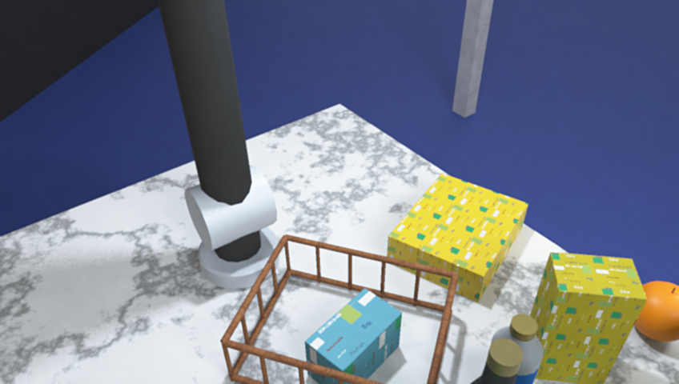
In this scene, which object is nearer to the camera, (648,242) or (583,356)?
(583,356)

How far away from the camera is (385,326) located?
71.5 centimetres

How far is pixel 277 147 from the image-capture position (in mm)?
1177

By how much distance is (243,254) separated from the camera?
86.0 cm

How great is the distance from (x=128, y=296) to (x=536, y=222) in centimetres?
183.0

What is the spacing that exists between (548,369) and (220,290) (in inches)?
19.39

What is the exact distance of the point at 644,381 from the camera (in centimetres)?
73.1

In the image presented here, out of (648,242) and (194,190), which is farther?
(648,242)

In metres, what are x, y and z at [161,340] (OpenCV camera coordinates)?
(-0.259, 0.216, 0.793)

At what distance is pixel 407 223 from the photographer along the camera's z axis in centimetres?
89.2

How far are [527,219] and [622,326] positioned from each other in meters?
1.710

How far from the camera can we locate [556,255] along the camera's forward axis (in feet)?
2.194

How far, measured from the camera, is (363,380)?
0.640 meters

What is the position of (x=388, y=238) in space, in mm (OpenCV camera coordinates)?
(79, 75, 874)

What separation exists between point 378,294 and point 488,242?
191 millimetres

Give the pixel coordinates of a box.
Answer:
[584, 315]

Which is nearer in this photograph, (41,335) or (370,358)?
(370,358)

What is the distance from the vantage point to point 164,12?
629 millimetres
